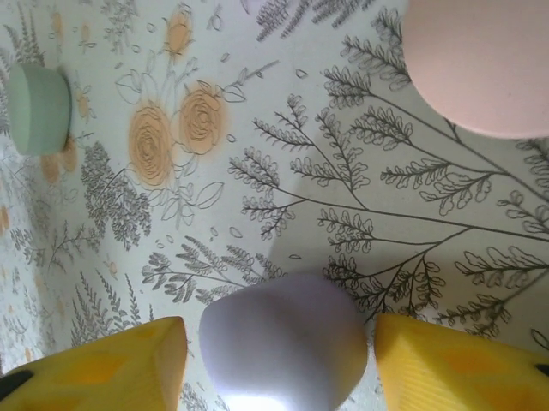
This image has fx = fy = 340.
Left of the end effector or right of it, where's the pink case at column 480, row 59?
right
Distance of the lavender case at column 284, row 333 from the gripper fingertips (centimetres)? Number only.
0.6
